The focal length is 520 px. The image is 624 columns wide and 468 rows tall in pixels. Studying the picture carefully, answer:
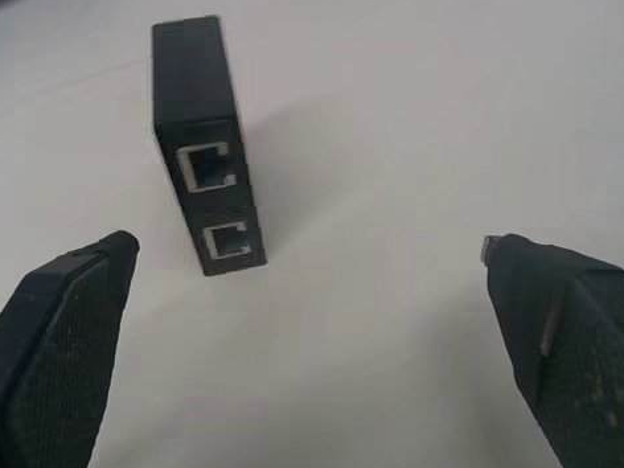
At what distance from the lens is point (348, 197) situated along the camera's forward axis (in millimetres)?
161

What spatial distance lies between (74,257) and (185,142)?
4.4 cm

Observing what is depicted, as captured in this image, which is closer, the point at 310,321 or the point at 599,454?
the point at 599,454

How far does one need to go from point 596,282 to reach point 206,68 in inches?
3.76

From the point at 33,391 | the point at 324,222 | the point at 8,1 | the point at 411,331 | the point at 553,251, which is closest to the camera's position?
the point at 33,391

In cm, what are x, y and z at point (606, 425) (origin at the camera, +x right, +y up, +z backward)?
(3.7, -2.4, -7.0)

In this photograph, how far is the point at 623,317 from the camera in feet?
0.22

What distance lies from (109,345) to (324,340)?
2.21 inches

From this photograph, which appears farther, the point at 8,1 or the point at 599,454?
the point at 8,1

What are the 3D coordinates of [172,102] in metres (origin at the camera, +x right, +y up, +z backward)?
(-0.032, 0.031, -0.118)

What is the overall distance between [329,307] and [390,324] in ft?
0.06

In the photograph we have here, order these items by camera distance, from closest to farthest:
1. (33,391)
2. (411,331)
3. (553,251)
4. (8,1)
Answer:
(33,391), (553,251), (411,331), (8,1)

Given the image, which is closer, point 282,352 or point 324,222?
point 282,352

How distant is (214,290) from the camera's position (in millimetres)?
144

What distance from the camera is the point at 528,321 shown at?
86 mm

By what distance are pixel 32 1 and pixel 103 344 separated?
0.29m

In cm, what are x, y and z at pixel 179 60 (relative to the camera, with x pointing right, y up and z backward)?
(-3.4, 4.4, -12.9)

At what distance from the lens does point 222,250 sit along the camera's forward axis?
14.0 centimetres

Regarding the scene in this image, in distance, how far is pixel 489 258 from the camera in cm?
10.1

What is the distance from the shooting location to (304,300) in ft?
0.45

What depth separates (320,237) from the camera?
6.03 inches

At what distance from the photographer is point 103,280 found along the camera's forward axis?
8.2cm
